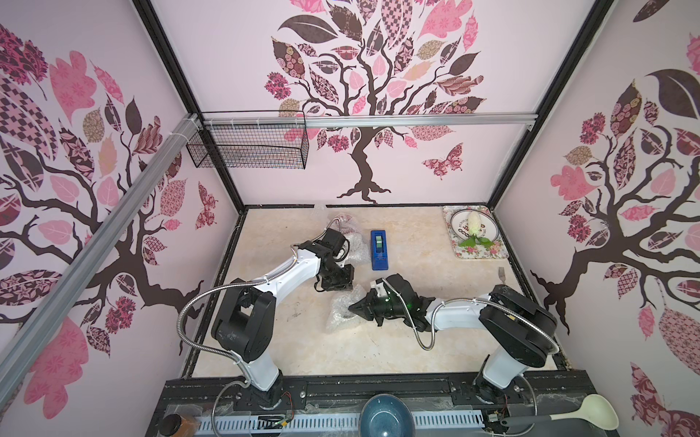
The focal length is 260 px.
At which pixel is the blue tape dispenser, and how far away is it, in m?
(380, 252), 1.001 m
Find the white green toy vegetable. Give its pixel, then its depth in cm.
(474, 218), 112.6 cm
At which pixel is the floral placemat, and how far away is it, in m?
(475, 233), 1.087 m
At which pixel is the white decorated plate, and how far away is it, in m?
(489, 228), 1.131 m
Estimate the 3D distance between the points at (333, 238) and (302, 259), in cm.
15.1
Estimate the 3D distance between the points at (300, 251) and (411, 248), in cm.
57.9
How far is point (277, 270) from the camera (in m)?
0.549
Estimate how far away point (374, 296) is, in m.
0.779
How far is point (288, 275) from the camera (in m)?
0.545
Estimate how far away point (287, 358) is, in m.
0.818
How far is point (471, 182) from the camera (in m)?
1.211
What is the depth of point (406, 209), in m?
1.226
